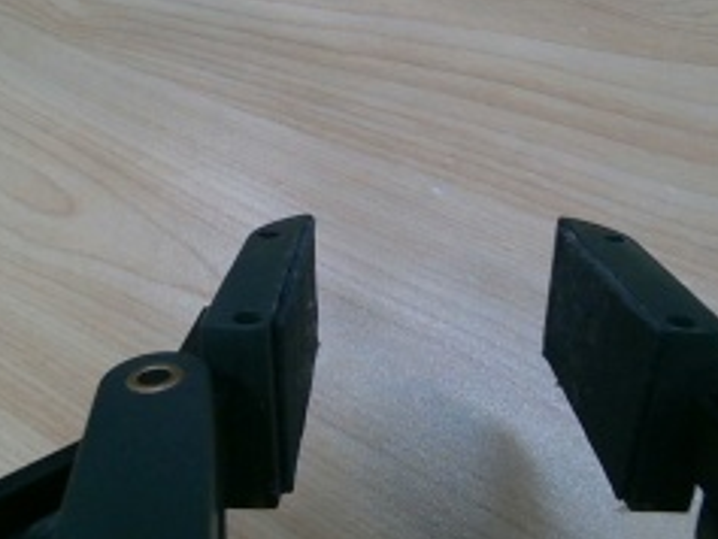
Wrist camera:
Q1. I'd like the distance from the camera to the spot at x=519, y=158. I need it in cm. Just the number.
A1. 16.1

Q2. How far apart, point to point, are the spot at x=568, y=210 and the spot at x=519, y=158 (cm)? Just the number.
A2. 1.9

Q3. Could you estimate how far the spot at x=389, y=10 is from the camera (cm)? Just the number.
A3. 19.8

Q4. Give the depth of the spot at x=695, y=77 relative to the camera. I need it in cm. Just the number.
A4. 17.5

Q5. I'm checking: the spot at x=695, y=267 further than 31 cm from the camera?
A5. nope

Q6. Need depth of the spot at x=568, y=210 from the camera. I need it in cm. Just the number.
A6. 15.1

